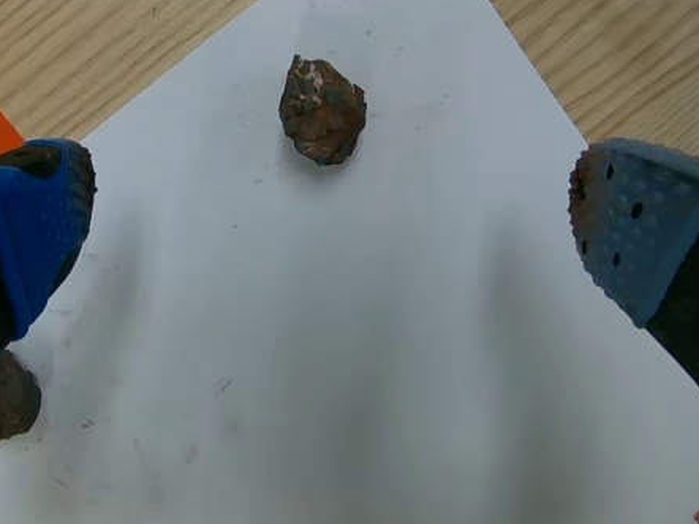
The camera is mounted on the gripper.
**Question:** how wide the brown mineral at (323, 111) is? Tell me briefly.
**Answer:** About 2.1 cm across.

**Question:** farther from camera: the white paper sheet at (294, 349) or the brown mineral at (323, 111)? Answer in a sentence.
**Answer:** That's the white paper sheet.

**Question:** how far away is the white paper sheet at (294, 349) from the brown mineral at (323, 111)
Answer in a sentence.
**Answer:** They're about 6.7 cm apart.

